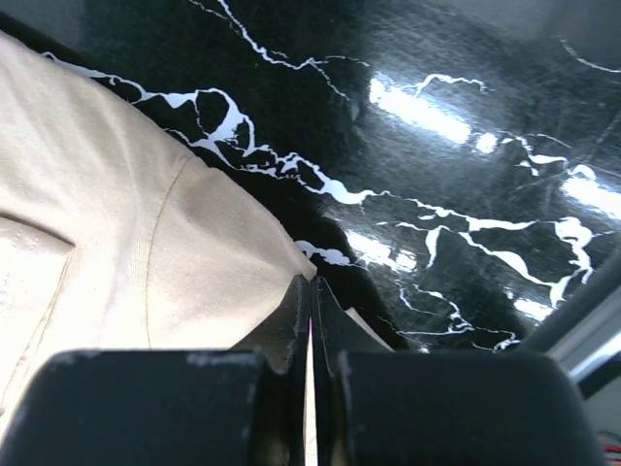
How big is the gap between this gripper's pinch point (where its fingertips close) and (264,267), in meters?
0.027

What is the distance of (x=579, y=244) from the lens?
0.586 ft

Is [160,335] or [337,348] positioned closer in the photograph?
[337,348]

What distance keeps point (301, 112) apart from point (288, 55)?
2.1 cm

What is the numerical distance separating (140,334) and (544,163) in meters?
0.207

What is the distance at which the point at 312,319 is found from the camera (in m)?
0.104

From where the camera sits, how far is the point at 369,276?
19.0 cm

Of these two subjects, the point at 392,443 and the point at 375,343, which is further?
the point at 375,343

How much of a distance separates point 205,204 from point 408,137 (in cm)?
8.8

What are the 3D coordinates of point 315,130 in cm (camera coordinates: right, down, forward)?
(0.1, -4.3, 15.3)

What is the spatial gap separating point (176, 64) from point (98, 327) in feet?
0.454

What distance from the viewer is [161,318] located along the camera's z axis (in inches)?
7.41

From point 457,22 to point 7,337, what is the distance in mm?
259

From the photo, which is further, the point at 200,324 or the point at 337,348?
the point at 200,324

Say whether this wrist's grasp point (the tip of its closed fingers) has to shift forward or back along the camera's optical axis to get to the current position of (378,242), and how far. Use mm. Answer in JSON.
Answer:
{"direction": "forward", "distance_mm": 30}

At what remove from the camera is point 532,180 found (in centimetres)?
16.2

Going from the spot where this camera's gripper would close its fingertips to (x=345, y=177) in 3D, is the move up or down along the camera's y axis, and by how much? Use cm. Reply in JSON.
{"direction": "up", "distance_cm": 4.5}

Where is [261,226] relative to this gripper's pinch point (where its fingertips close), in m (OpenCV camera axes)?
(-0.021, -0.024, 0.013)

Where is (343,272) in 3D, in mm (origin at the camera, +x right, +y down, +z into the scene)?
(14, 17, 189)

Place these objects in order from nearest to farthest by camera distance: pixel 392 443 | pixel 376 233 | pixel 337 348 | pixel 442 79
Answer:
pixel 392 443, pixel 337 348, pixel 442 79, pixel 376 233

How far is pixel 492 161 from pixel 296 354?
0.411 feet

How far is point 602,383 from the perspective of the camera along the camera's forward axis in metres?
0.219

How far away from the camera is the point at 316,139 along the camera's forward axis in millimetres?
155

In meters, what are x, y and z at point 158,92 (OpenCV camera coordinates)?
(-0.060, -0.056, 0.146)

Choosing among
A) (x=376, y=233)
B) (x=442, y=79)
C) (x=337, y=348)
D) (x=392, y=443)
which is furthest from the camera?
(x=376, y=233)

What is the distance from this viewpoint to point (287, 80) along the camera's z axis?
14.3 cm

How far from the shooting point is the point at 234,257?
167mm
